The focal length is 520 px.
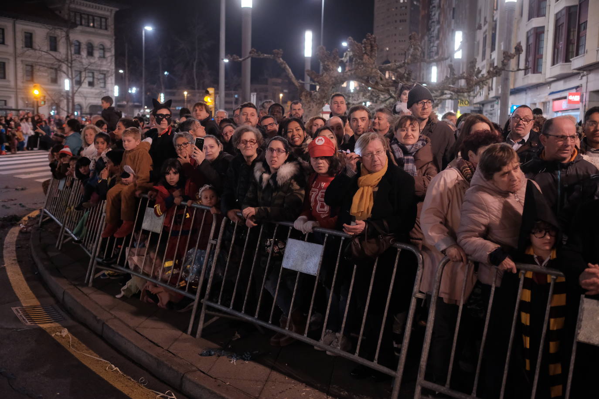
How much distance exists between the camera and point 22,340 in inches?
205

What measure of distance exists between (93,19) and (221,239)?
71.3 meters

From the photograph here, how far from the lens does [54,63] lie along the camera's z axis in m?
57.0

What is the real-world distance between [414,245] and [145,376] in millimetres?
2633

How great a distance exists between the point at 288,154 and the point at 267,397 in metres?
2.39

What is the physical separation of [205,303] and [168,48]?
223 feet

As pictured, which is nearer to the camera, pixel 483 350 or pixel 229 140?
pixel 483 350

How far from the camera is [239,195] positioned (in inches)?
214

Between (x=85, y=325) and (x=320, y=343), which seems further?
(x=85, y=325)

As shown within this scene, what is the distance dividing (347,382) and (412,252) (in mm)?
1182

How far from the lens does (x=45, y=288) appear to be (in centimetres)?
699

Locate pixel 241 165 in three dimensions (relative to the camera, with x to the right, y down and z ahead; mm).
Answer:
(-625, -370, 5621)

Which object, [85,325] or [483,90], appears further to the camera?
[483,90]

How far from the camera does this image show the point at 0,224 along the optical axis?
10695mm

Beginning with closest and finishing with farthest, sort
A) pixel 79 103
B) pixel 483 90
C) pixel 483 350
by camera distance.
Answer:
pixel 483 350 < pixel 483 90 < pixel 79 103

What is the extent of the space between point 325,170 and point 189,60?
207 feet

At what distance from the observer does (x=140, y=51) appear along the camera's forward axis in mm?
69750

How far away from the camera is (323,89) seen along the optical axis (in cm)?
1809

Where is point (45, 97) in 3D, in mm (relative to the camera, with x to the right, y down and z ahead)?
(-27637, -11079, 56562)

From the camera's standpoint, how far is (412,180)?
4367 mm

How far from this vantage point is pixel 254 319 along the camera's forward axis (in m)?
4.86

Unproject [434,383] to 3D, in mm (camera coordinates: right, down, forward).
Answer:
(947, 1291, 3635)

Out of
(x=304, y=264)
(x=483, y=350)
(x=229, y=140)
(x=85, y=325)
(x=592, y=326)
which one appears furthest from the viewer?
(x=229, y=140)
